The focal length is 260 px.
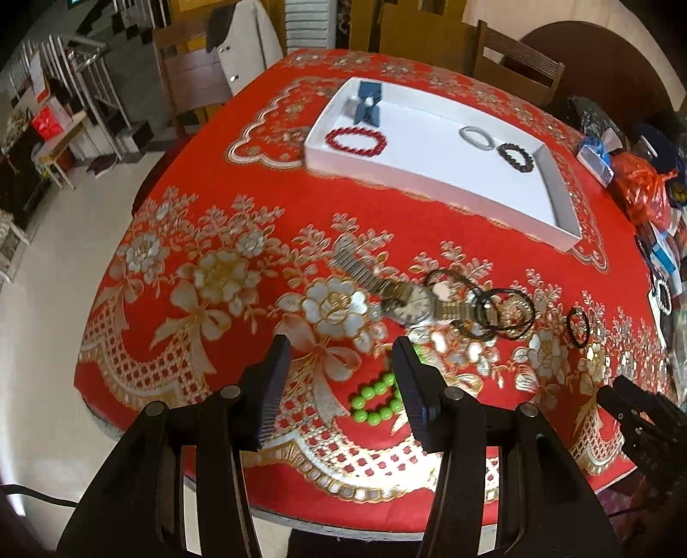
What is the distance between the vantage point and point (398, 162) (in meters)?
0.27

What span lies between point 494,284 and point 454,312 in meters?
0.06

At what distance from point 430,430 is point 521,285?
0.723 feet

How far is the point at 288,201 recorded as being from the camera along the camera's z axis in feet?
0.81

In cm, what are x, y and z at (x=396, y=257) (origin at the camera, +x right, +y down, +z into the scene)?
(4.8, -2.0, 22.5)

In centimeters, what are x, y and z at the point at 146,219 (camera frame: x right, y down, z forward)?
(-21.7, -6.8, 23.3)

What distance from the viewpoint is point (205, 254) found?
21.8 cm

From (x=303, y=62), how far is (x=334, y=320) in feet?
1.84

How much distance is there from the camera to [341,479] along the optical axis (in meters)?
0.15

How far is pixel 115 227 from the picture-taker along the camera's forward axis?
3.715 ft

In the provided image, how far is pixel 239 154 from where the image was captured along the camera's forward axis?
27.7cm

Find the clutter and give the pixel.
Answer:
[657,240]

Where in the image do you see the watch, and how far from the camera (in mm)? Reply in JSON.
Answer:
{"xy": [414, 304], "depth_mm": 195}

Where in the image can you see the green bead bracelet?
(378, 401)

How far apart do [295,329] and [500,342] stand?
0.17 metres

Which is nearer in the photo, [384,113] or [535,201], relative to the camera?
[535,201]

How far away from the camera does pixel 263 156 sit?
27.5 cm

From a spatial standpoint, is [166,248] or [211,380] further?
[166,248]

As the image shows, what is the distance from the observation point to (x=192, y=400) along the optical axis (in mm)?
165

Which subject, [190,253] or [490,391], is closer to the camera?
[490,391]
